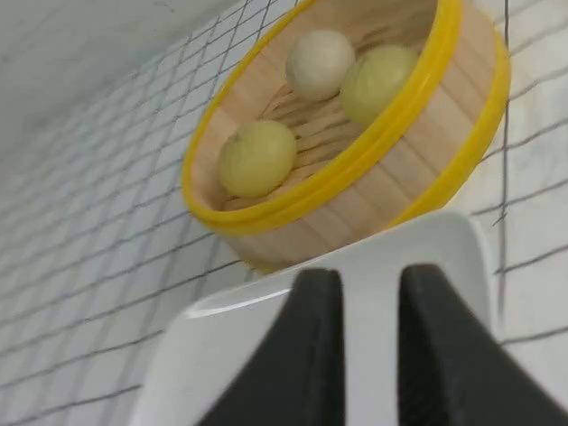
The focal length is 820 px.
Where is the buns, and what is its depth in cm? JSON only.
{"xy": [321, 63], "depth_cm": 50.3}
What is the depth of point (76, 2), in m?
0.868
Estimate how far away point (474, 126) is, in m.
0.414
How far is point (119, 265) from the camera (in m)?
0.633
